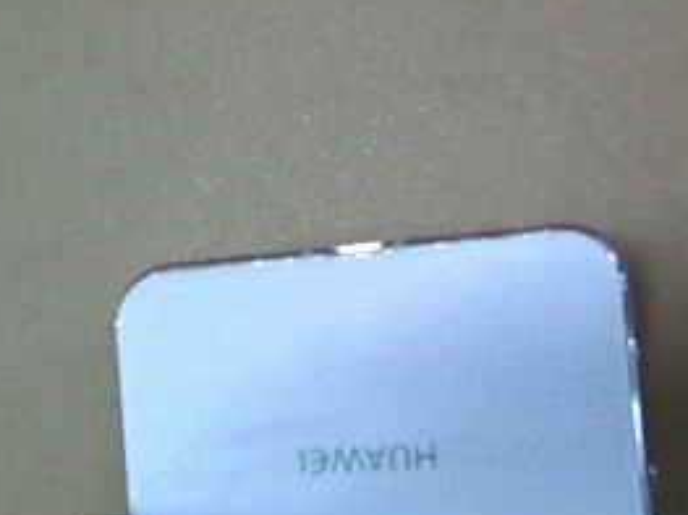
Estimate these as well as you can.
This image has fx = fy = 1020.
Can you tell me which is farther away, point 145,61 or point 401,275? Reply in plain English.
Point 145,61 is further.
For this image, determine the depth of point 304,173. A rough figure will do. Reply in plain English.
I'd say 163 mm.
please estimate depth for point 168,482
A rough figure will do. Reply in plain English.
153 mm.
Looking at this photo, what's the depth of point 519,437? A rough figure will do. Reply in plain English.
Point 519,437 sits about 140 mm away.
